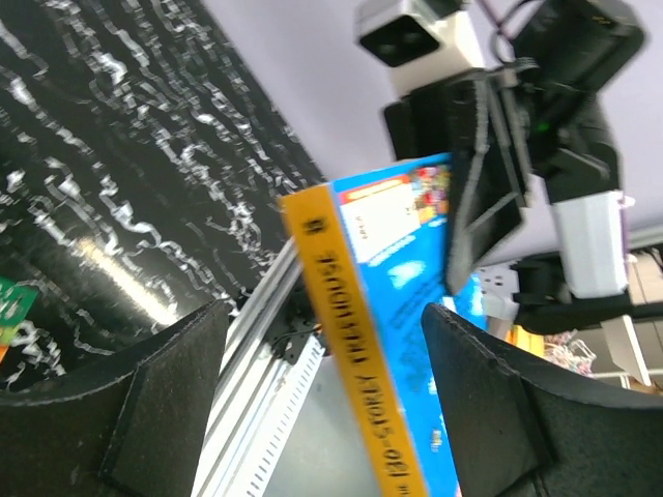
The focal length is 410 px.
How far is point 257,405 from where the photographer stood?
55.4 cm

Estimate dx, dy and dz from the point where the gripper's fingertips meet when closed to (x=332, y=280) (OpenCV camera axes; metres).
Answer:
(0.002, -0.009, 0.002)

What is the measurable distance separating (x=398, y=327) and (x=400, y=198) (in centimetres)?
6.1

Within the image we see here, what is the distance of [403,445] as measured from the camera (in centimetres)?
16.0

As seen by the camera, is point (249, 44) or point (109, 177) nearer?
point (109, 177)

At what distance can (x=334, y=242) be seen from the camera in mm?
148

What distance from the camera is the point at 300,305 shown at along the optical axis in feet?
2.135

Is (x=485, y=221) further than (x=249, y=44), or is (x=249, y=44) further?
(x=249, y=44)

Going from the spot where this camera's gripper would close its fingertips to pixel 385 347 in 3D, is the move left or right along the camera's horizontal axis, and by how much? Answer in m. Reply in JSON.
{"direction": "right", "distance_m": 0.022}

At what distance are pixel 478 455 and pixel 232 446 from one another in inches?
19.22

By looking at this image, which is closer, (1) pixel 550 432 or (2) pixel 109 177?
(1) pixel 550 432

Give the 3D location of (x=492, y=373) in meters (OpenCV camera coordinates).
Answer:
(0.034, 0.026, 0.085)

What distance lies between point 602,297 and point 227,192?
0.515 metres

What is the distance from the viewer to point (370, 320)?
152 millimetres

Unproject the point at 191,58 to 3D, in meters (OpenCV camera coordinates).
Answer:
(-0.223, -0.305, 0.630)

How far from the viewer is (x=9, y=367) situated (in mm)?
359

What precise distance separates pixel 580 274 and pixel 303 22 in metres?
0.579

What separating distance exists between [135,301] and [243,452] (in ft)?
0.783

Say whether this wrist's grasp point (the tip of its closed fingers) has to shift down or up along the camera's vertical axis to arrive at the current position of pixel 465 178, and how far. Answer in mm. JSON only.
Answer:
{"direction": "up", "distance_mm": 61}

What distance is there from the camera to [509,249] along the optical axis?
840 millimetres

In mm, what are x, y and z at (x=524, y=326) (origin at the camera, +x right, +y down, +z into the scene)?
(245, 95, 513)

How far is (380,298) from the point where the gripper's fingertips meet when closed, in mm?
23

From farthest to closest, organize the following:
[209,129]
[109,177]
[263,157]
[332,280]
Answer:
[263,157] → [209,129] → [109,177] → [332,280]

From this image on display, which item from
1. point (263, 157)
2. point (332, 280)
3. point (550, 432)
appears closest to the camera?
point (550, 432)

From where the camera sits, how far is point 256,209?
65.6cm

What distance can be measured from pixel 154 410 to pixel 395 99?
722 millimetres

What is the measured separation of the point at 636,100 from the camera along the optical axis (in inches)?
23.88
